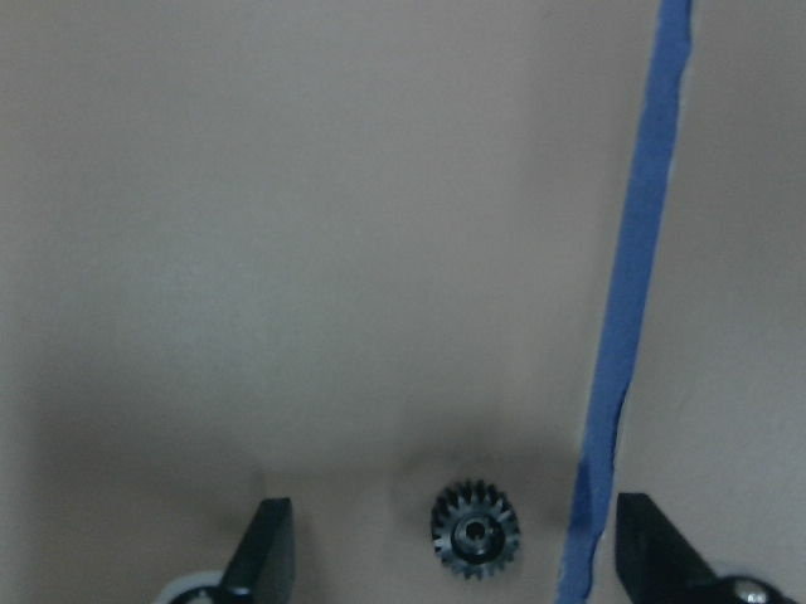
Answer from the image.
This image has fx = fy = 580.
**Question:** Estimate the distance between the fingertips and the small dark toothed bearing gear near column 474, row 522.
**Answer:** approx 13 millimetres

